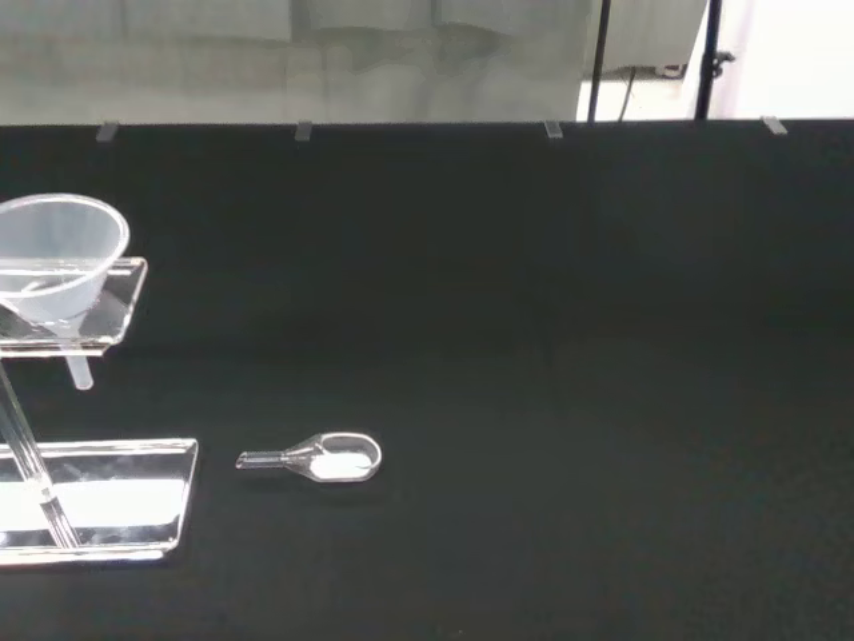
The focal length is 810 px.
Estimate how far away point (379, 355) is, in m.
0.710
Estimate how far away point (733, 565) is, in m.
0.561
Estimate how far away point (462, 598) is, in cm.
53.5
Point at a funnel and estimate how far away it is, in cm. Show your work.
Position in the image: (60, 239)
Opposite edges: (64, 194), (64, 337)
Size in the image = 337 - 194 = 143 px
Real size ≈ 8.3 cm
Depth = focal length · real size / size in the image = 810 · 8.3 / 143 = 47.0 cm
